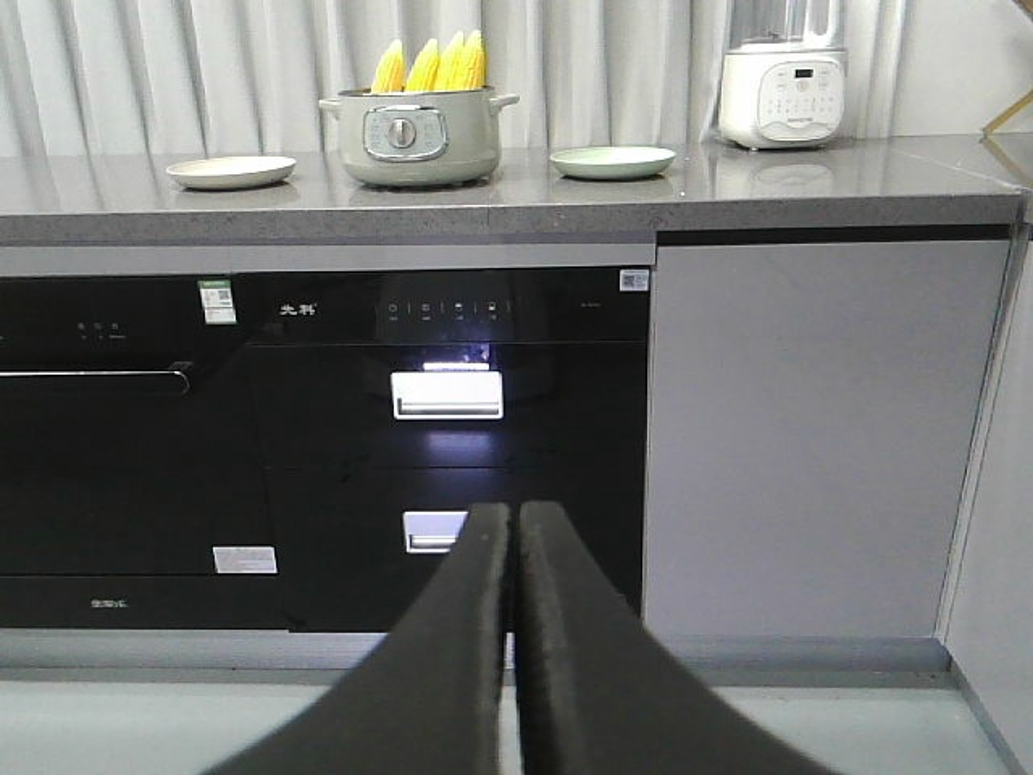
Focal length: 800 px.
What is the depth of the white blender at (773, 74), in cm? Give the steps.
Physical size ≈ 20.9 cm
Opposite edges: (723, 74), (844, 74)
Apparent size = 844 - 723 = 121 px
Depth = focal length × physical size / apparent size = 800 × 20.9 / 121 = 138.2 cm
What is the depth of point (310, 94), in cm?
166.7
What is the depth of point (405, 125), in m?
1.188
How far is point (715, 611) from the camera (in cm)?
131.3
